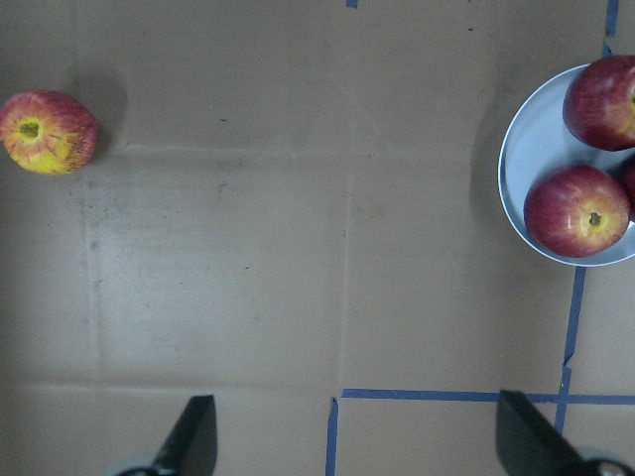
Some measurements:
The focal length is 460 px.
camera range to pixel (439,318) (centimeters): 47
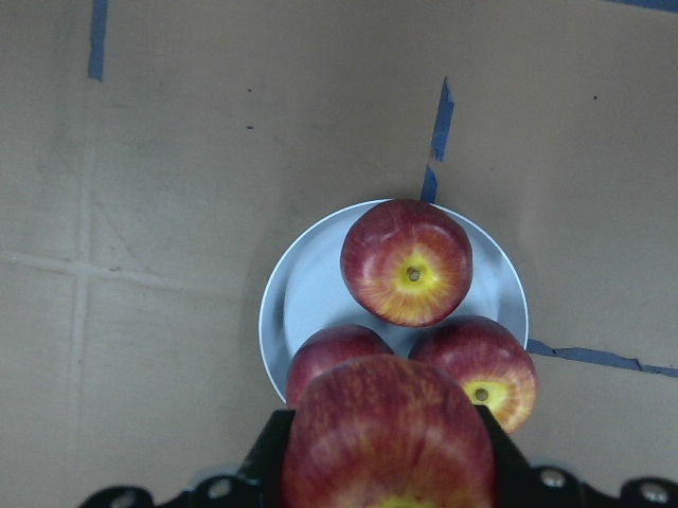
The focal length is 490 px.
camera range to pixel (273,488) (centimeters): 12
